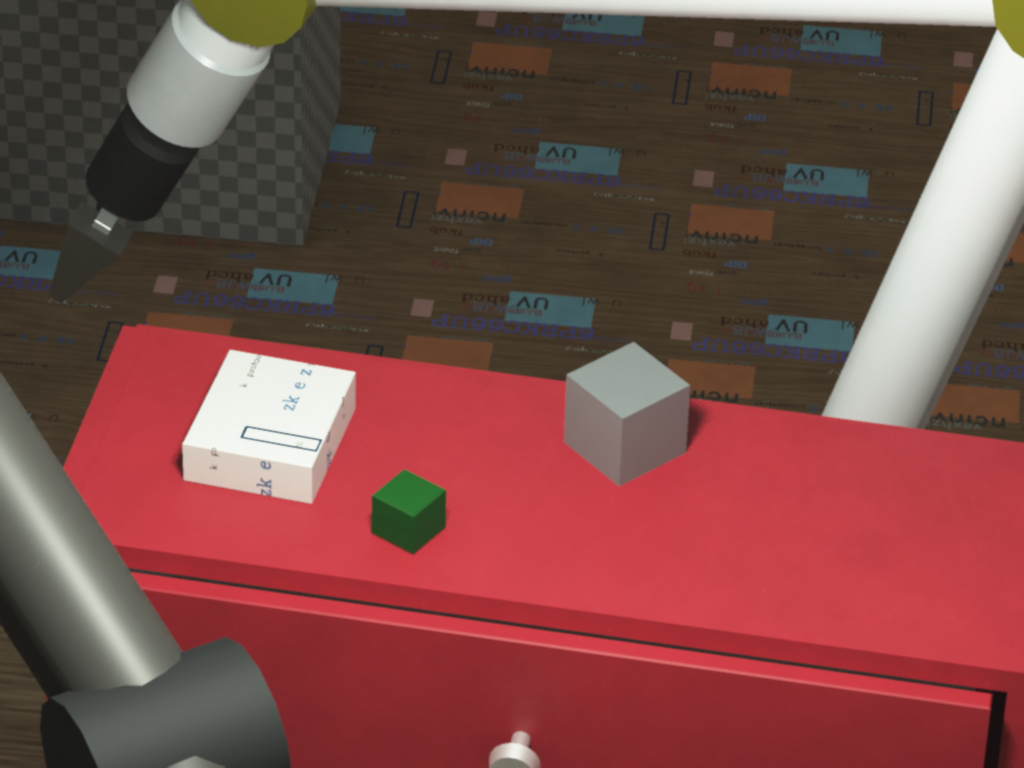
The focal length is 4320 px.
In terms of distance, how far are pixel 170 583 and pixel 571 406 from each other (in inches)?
9.40

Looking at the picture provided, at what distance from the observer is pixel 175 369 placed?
240.8 centimetres

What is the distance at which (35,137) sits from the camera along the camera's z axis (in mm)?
4252

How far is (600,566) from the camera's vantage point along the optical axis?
2.286 metres

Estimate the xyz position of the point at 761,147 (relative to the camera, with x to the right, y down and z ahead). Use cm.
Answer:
(25.7, -24.4, 445.1)

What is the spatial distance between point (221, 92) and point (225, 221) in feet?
5.648

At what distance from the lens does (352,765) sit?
7.686ft

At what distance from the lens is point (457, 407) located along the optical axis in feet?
7.833

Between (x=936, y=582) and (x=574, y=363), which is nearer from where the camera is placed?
(x=936, y=582)

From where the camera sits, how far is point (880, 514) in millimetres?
2324

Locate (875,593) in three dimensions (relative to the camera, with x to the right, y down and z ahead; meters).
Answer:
(0.191, 0.110, 2.274)

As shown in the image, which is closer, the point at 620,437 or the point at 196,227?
the point at 620,437

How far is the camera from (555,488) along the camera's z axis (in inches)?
91.93

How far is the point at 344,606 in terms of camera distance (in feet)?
7.487

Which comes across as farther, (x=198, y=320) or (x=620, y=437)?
(x=198, y=320)

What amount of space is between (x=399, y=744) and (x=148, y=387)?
0.814 ft

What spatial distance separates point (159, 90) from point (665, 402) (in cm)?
43.1
